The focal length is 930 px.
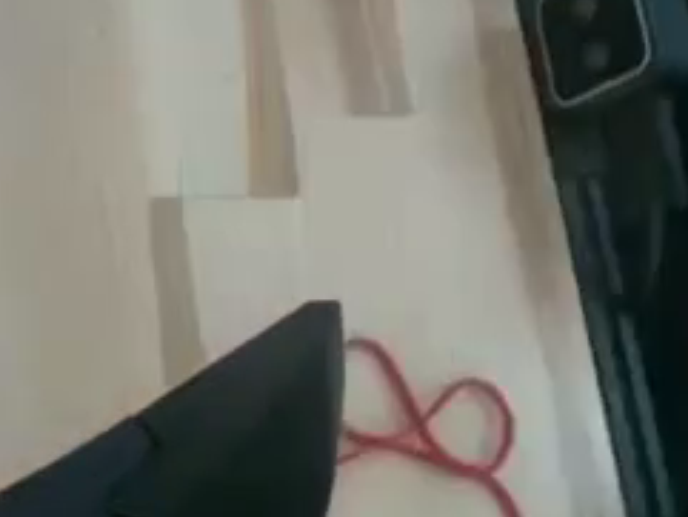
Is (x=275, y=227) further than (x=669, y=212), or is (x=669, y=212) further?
(x=669, y=212)

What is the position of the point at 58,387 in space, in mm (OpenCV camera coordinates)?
(-65, 29, 225)

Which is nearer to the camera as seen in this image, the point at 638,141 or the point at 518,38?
the point at 638,141

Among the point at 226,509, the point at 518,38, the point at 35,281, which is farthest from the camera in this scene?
the point at 518,38

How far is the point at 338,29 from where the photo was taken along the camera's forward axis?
0.29 meters

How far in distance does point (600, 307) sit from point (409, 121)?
9.2 centimetres

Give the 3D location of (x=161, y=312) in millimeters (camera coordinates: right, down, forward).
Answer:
(-45, 13, 240)

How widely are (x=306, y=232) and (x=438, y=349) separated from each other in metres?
0.05

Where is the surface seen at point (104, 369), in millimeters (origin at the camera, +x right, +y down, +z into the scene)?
(-56, 26, 231)

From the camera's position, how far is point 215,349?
0.24 metres

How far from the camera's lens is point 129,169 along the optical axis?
0.806 feet

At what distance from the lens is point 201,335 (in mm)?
244

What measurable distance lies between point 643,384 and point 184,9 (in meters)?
0.19

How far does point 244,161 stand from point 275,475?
0.19 meters

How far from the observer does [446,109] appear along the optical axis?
30.1 centimetres

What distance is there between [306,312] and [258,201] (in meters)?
0.16

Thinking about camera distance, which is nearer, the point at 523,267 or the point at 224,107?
the point at 224,107

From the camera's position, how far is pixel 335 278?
0.27 m

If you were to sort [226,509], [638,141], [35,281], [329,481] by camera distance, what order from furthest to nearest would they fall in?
[638,141], [35,281], [329,481], [226,509]

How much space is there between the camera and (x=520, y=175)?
30.9cm

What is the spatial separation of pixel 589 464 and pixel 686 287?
8.1cm

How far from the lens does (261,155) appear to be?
0.26 metres

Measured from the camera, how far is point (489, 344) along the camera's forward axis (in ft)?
0.94
